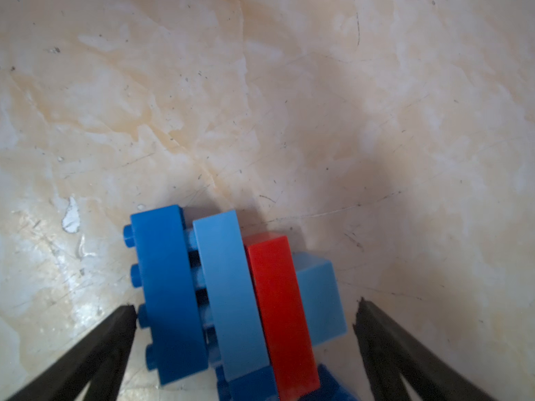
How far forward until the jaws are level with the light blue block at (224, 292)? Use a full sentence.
The axial distance from the jaws to the light blue block at (224, 292) is 0.007 metres.
